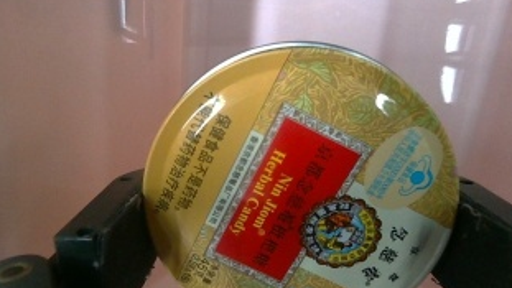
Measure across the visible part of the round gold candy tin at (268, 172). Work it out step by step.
Actual size: about 6.7 cm
Edges: (170, 116), (432, 265)
Size in pixels = sqrt((432 - 170)^2 + (265 - 116)^2) = 301 px
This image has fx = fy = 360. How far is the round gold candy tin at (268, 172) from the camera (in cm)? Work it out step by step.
Distance from the camera = focal length * actual size / size in pixels = 360 * 6.7 / 301 = 8.0 cm
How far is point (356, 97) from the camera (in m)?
0.071
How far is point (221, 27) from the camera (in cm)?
17.2
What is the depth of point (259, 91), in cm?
7.2
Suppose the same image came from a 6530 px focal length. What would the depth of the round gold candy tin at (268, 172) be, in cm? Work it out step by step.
Distance from the camera = focal length * actual size / size in pixels = 6530 * 6.7 / 301 = 145.4 cm
